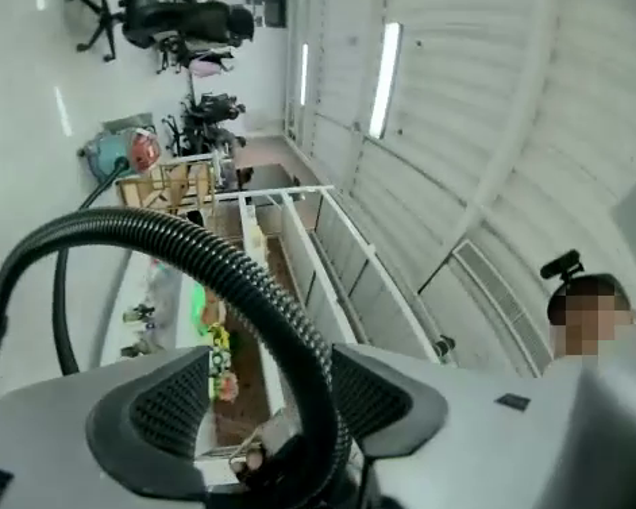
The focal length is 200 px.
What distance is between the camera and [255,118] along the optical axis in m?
5.07

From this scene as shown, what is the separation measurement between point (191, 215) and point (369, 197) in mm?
2648

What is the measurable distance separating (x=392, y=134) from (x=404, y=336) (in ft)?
8.20

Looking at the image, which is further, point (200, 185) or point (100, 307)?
point (200, 185)

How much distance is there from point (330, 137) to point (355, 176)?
1.24m

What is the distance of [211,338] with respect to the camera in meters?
1.17

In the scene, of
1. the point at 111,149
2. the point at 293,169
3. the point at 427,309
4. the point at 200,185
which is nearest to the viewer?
the point at 111,149

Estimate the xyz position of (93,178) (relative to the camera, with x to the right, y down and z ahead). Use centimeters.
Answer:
(-141.9, -50.0, 78.3)

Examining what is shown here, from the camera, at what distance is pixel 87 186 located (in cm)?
72.5

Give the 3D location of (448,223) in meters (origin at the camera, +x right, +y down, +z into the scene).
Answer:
(1.397, -0.314, 2.064)

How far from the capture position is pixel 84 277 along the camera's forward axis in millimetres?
701

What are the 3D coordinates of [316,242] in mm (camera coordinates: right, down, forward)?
(-13, -145, 2461)

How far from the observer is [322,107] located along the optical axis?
3924 millimetres

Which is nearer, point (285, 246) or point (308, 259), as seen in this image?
point (308, 259)

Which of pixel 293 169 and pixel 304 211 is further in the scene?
pixel 293 169

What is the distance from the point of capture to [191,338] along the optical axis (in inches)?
39.86

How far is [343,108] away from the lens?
3.28 meters

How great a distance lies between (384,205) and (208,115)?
114.98 inches

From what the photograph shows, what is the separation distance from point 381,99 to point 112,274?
299.1cm

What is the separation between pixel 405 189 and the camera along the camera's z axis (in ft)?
8.34

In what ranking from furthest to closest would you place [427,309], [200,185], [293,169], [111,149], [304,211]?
[293,169], [304,211], [427,309], [200,185], [111,149]

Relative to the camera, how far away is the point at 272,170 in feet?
9.13

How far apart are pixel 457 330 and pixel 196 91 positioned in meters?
6.92
